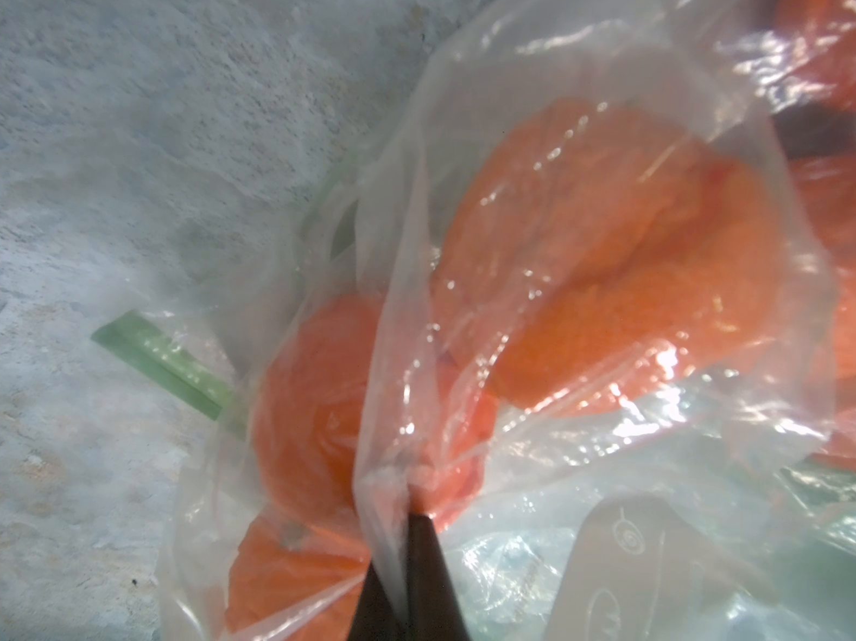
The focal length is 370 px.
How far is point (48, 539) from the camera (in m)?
0.16
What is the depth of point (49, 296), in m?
0.12
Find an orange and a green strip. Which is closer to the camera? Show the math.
Orange: pixel (676, 260), depth ≈ 6.3 cm
Green strip: pixel (136, 341), depth ≈ 13.3 cm
Compare the depths: 6.3 < 13.3
Closer to the camera: orange
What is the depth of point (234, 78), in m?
0.11
